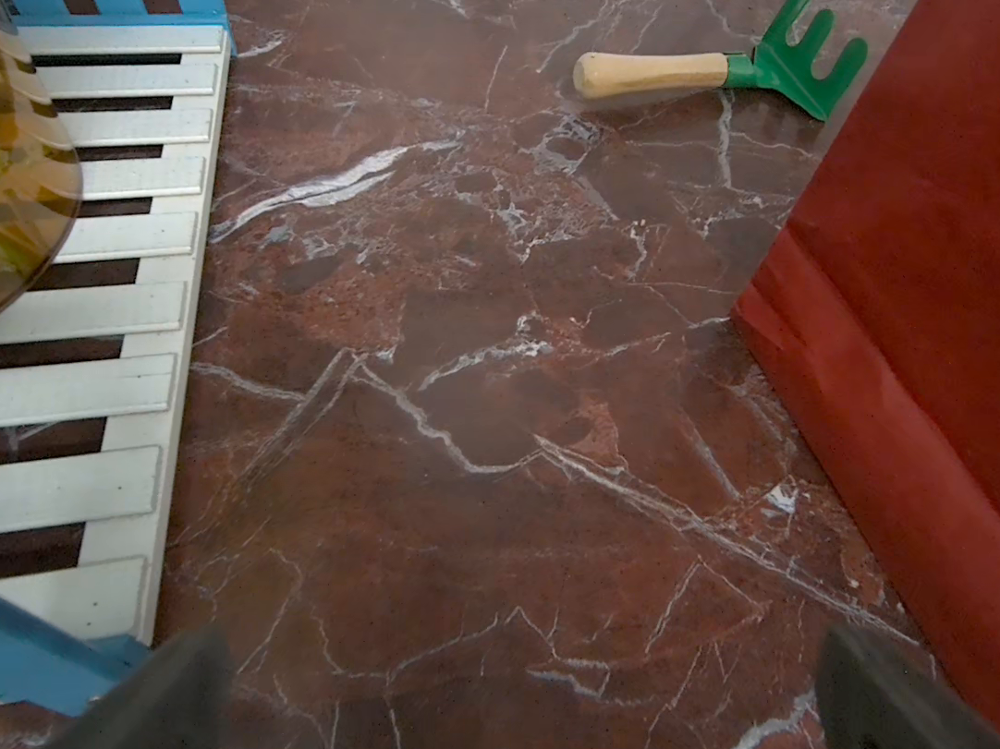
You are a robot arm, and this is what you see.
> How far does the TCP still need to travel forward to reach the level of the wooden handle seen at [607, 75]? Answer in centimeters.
Something like 27.7 cm.
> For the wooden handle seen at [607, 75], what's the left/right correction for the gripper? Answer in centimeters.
Roughly 4.6 cm to the right for the wooden handle seen at [607, 75].
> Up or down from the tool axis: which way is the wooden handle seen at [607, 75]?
In the end effector's frame, the vertical direction toward the wooden handle seen at [607, 75] is up.
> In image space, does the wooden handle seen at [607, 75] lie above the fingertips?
Yes.
